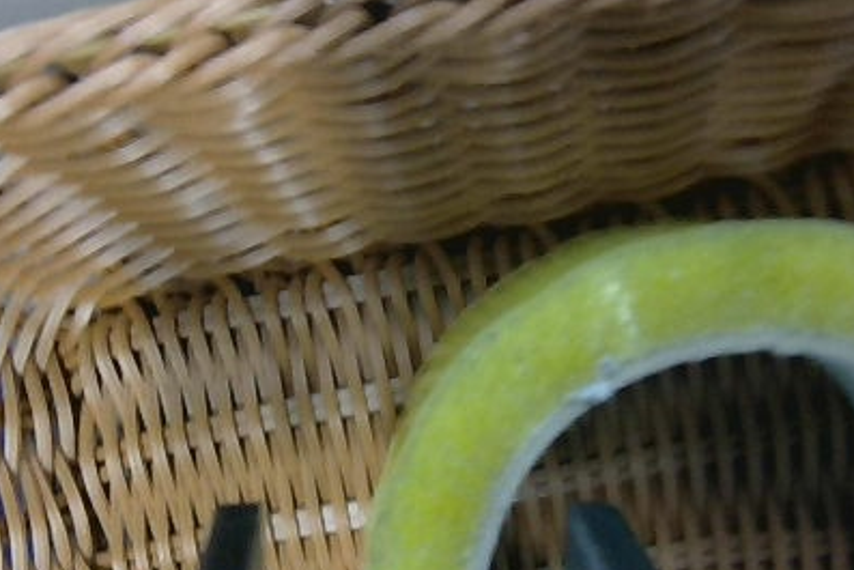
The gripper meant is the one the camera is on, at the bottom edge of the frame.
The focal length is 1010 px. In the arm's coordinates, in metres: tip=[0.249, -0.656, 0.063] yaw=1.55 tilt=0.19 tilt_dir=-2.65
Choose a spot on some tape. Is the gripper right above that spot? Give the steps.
Tape: at (674, 293)
Spot straight below the gripper: (419, 565)
Gap right in the picture ≈ 0.036 m
Gap up in the picture ≈ 0.043 m
Picture right, in the arm's axes = (cos(yaw), sin(yaw)) = (cos(1.55), sin(1.55)) = (0.021, 1.000)
Picture up, in the arm's axes = (-sin(yaw), cos(yaw)) = (-1.000, 0.021)
Move = gap right × picture right + gap up × picture up = 0.036 × (0.021, 1.000) + 0.043 × (-1.000, 0.021) = (-0.042, 0.037) m
Goal = tip + move = (0.249, -0.656) + (-0.042, 0.037) = (0.207, -0.619) m
Length of the move = √((-0.042)² + 0.037²) = 0.056 m
Lined up (within 0.02 m)? 0.056 ≥ 0.02, so no
